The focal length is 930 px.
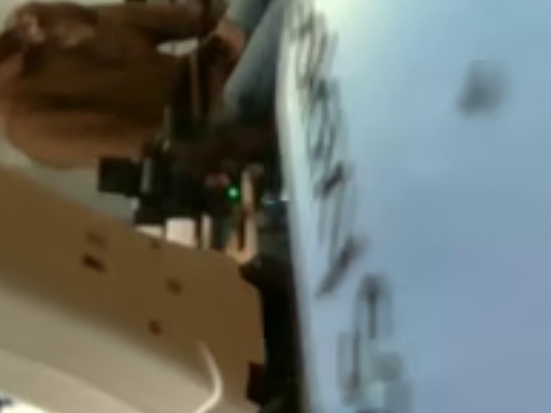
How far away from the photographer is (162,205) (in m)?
1.623

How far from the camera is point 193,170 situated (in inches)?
64.03

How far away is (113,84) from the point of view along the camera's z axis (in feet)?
4.959

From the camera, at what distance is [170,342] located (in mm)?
288

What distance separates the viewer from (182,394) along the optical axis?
0.289 m

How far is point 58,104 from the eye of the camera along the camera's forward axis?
148.5 cm
